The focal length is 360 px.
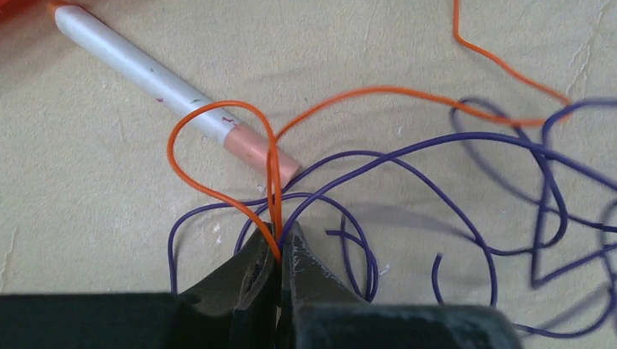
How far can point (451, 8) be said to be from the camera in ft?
0.517

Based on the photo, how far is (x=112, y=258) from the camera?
152 mm

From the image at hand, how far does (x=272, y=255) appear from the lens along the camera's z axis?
0.343 ft

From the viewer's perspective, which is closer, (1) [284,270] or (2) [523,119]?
(1) [284,270]

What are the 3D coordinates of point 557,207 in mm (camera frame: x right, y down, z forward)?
(106, 14, 156)

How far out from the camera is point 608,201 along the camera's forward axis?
0.515 feet

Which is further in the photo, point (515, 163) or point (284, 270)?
point (515, 163)

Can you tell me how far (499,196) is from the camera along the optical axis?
0.156 metres

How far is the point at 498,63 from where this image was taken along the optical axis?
0.157 m

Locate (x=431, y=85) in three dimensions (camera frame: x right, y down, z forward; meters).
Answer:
(0.053, -0.038, 0.157)

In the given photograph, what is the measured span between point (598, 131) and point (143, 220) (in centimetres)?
19.9

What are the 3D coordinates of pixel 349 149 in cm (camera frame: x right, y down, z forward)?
(1.7, -1.1, 15.5)

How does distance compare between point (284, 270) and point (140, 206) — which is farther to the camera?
point (140, 206)

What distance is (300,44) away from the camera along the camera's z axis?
0.156 meters

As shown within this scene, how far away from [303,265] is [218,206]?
0.069 meters

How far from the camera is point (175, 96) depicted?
0.480 feet

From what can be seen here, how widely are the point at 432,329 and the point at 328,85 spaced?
0.134 metres

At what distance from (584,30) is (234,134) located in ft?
0.519

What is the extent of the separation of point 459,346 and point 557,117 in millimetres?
163

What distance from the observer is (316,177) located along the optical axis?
15.5 cm

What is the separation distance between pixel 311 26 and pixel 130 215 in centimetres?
11.2
